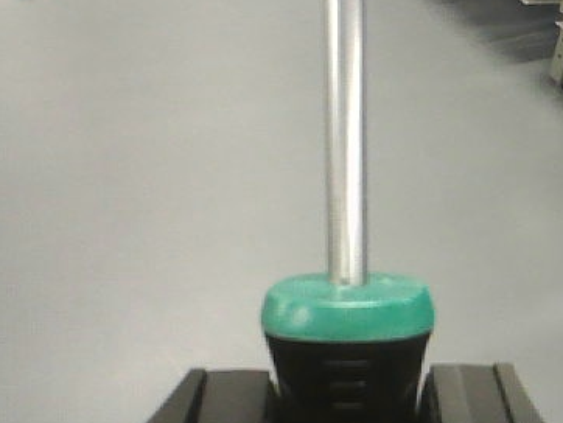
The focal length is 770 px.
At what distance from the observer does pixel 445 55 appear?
7.500ft

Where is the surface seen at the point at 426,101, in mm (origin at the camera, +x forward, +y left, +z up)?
(2101, -401, 303)

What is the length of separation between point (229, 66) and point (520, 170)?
87.3 centimetres

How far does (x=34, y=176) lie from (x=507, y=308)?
1105mm

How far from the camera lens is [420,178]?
6.073ft

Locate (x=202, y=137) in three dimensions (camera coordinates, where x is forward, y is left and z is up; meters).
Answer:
(1.962, 0.195, 0.186)

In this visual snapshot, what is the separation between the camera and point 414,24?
2.427m

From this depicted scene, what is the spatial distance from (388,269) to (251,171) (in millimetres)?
441

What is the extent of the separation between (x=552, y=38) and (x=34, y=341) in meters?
1.763

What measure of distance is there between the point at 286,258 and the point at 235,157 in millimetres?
369

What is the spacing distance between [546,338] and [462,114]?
2.535 ft

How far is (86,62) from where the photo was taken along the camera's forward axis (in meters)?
2.227

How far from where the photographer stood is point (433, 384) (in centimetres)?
10.7

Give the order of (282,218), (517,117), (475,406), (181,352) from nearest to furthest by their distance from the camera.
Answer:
(475,406)
(181,352)
(282,218)
(517,117)

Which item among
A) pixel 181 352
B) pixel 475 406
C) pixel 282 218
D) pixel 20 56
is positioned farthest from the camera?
pixel 20 56

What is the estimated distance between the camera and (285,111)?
2051 millimetres

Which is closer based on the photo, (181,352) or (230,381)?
(230,381)

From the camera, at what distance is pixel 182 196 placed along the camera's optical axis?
5.878 feet

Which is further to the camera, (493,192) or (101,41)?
(101,41)

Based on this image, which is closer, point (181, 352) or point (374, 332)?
point (374, 332)

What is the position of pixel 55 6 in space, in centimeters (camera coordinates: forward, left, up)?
(248.6, 69.5, 63.4)

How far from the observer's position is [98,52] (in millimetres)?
2274

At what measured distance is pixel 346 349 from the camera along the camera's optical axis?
10.3 cm
